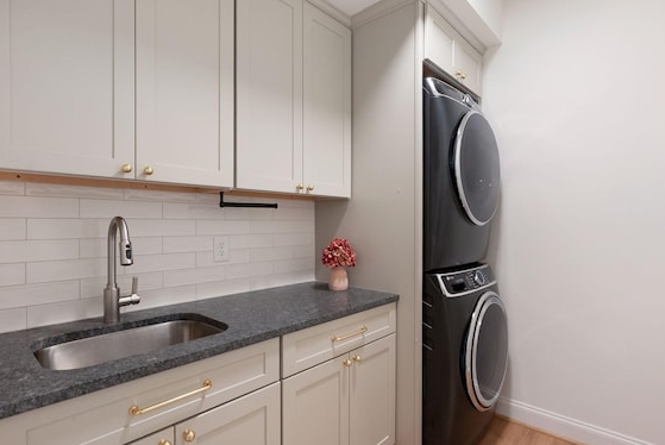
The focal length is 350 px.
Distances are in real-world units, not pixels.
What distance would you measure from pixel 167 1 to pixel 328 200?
121cm

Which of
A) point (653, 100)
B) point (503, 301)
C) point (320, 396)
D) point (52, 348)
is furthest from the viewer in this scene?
point (503, 301)

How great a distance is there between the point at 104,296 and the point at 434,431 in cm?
161

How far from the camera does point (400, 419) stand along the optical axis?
1793 mm

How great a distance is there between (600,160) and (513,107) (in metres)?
0.59

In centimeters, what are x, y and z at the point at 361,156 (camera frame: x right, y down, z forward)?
(16, -37, 198)

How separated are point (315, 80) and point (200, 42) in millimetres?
616

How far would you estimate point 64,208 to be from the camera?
1.30 metres

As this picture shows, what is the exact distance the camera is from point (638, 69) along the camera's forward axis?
72.1 inches

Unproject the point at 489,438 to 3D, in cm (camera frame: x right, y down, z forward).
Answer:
(93, 127, 203)

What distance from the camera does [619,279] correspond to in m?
1.87

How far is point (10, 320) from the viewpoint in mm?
1194

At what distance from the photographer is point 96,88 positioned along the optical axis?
1.15 meters

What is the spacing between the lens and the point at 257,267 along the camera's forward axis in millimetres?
1917

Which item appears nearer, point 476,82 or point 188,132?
point 188,132

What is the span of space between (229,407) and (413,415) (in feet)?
3.42

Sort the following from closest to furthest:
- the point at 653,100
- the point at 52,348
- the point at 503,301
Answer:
the point at 52,348
the point at 653,100
the point at 503,301

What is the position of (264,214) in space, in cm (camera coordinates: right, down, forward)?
(-37, -4, 195)

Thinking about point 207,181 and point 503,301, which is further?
point 503,301

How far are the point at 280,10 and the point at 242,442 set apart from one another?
1780 mm

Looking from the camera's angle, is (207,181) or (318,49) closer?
(207,181)

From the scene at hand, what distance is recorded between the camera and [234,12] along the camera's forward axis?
1.50 meters

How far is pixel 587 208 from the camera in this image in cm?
197
